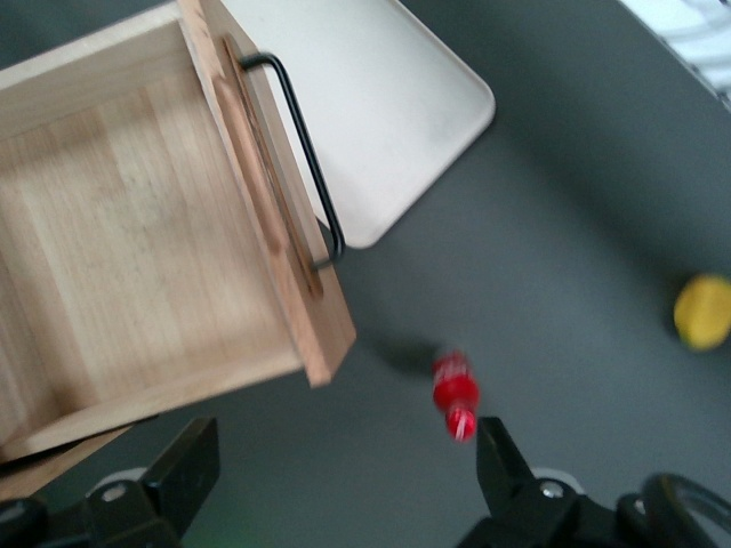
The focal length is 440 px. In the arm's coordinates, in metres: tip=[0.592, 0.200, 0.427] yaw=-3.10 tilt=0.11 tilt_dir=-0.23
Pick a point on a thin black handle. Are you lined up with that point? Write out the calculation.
Thin black handle: at (257, 59)
Spot straight below the gripper: (401, 281)
Error right in the image ≈ -0.089 m
Error up in the image ≈ 0.195 m
Image right, in the arm's axes = (cos(yaw), sin(yaw)) = (cos(-3.10), sin(-3.10)) = (-0.999, -0.042)
Image up, in the arm's axes = (-sin(yaw), cos(yaw)) = (0.042, -0.999)
Move = error right × image right + error up × image up = -0.089 × (-0.999, -0.042) + 0.195 × (0.042, -0.999) = (0.097, -0.191) m
Target = tip + move = (0.592, 0.200) + (0.097, -0.191) = (0.689, 0.009) m
Distance to move = √(0.097² + (-0.191)²) = 0.214 m
Lined up (within 0.02 m)? 0.214 ≥ 0.02, so no
